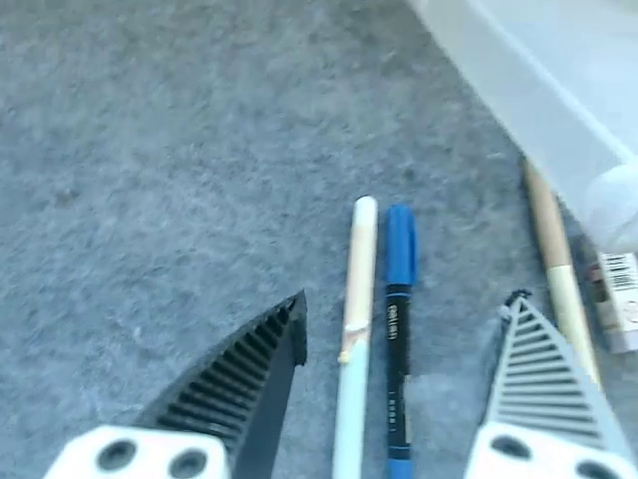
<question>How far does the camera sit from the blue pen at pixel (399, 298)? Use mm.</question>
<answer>211 mm</answer>
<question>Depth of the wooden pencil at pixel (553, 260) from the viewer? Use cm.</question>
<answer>22.4 cm</answer>
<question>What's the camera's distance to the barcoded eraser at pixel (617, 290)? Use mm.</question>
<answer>210 mm</answer>
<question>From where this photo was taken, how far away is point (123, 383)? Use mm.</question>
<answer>204 mm</answer>
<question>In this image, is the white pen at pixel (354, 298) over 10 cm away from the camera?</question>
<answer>yes</answer>
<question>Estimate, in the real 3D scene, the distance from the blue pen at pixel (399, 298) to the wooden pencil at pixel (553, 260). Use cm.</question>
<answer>8.1 cm</answer>
